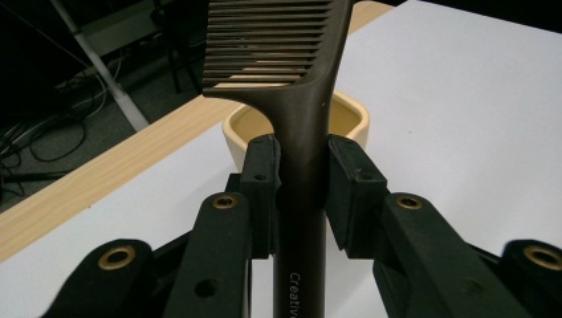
How far off is the surface at (345, 199) from whoever took this picture?
approx. 0.082 m
How far off is the cup at (347, 115) from whoever took this picture?
approx. 0.208 m
How far off is the dark brown comb at (301, 119) from whoever took this picture?
approx. 0.097 m
How far off is the surface at (245, 228) from whoever took this picture?
approx. 0.064 m
How far off is the surface at (313, 236) from whoever took this picture?
approx. 0.099 m
How far off is the surface at (73, 90) from whoever took this picture?
approx. 1.650 m
Is the surface at (422, 192) nearer to the point the photo was taken from than the surface at (212, 122)? True or false?
true
Quick one: depth of the surface at (268, 184)?
approx. 0.076 m
